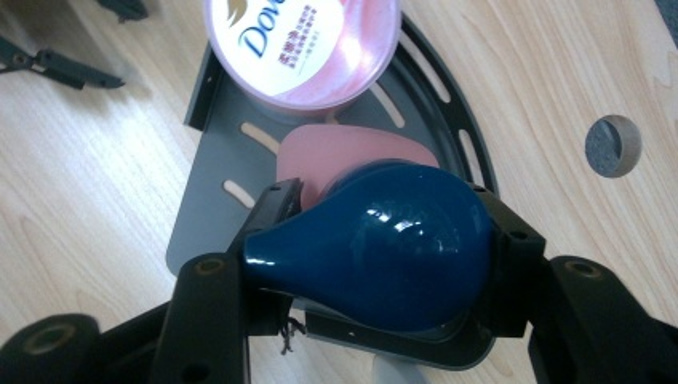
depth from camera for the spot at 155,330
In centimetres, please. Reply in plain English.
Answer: The distance between the lens and the spot at 155,330 is 6.6 cm.
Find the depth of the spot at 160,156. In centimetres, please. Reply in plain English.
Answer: The depth of the spot at 160,156 is 23.3 cm.
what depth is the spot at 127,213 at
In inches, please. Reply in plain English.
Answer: The distance between the lens and the spot at 127,213 is 9.1 in.
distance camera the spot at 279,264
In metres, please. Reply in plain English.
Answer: The camera is separated from the spot at 279,264 by 0.074 m.
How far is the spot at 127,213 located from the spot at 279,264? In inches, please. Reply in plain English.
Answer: From the spot at 127,213 to the spot at 279,264 it is 8.0 in.
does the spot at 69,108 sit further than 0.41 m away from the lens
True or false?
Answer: False
